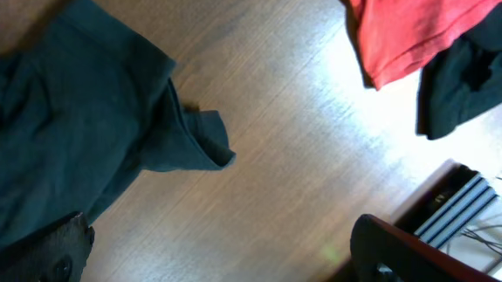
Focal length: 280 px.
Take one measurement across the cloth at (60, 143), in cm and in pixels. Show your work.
Physical span ≈ 14.8 cm
Opposite edges: (23, 53), (92, 221)
Span in pixels = √((92 - 23)² + (221 - 53)²) = 182 px
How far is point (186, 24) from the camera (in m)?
0.235
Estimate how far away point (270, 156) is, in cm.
28.9
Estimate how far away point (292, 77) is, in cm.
26.6
